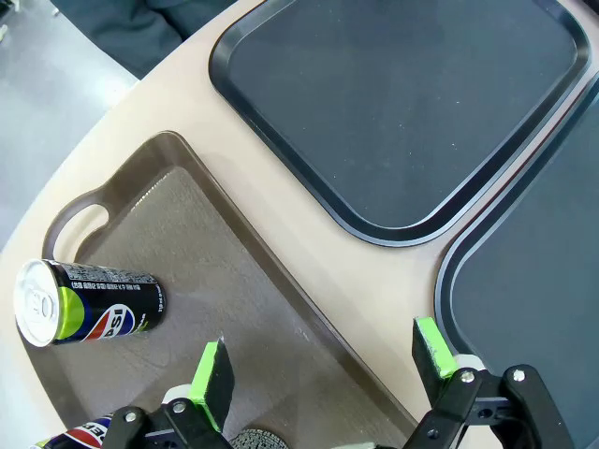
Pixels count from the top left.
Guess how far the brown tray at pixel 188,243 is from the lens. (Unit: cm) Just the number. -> 26.3
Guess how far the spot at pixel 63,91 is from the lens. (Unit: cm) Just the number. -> 114.3
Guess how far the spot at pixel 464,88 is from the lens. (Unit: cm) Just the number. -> 24.0
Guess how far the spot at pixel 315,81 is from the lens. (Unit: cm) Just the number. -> 26.2
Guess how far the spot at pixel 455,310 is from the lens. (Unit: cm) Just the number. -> 22.1
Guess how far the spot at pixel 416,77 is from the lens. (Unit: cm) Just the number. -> 24.8
